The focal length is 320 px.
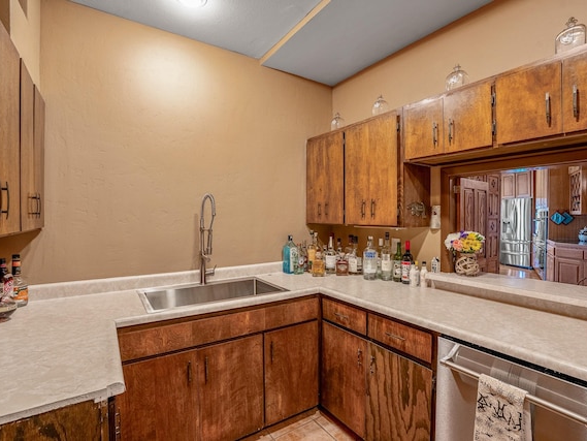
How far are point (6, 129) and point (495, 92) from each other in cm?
219

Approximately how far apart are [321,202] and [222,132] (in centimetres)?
101

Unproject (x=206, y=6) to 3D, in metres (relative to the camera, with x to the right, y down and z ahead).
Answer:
(-0.54, -1.35, 2.02)

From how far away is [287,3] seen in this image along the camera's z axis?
2.00m

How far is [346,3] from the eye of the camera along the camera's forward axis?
1.91m

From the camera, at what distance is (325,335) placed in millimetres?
2142

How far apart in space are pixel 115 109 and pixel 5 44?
936 mm

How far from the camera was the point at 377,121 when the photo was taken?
226 cm

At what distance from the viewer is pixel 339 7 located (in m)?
1.94

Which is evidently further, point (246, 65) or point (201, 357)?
point (246, 65)

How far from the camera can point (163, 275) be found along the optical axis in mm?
2310

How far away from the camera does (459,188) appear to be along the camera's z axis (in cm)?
215

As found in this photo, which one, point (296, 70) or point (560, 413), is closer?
point (560, 413)

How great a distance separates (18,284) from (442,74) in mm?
2922

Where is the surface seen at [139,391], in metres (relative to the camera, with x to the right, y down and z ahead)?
(-0.76, 0.85, 1.61)

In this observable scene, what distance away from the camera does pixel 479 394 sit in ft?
4.07

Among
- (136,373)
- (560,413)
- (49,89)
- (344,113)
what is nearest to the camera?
(560,413)

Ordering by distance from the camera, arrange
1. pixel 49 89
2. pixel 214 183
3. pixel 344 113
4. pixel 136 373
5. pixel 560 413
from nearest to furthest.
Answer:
pixel 560 413
pixel 136 373
pixel 49 89
pixel 214 183
pixel 344 113

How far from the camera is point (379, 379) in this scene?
1.74 m

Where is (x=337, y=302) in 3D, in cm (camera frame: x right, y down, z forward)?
(29, 53, 205)

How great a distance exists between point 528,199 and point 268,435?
214cm

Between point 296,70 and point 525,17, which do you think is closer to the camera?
point 525,17

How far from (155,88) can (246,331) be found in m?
1.78
